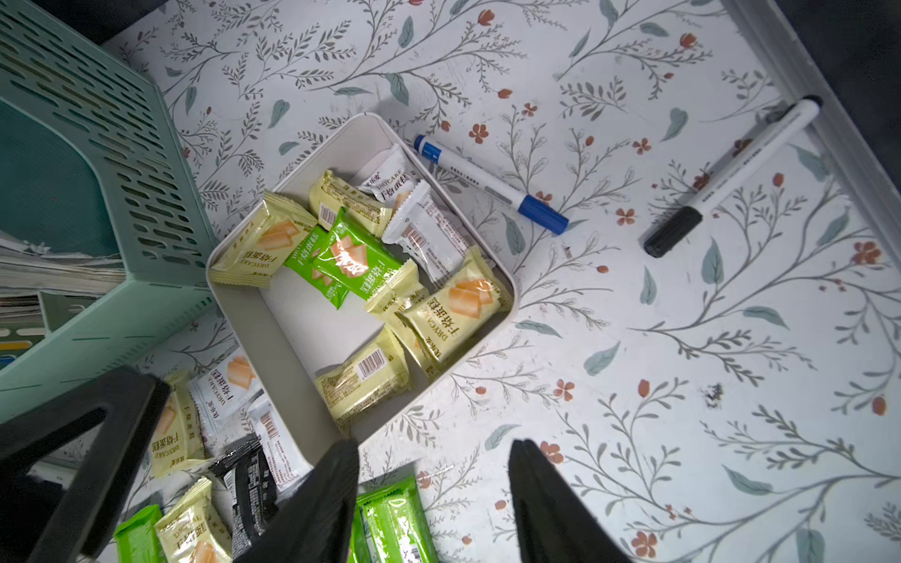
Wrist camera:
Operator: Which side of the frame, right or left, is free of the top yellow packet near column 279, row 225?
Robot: Right.
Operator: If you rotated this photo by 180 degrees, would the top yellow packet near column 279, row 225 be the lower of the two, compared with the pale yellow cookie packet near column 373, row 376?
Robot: Yes.
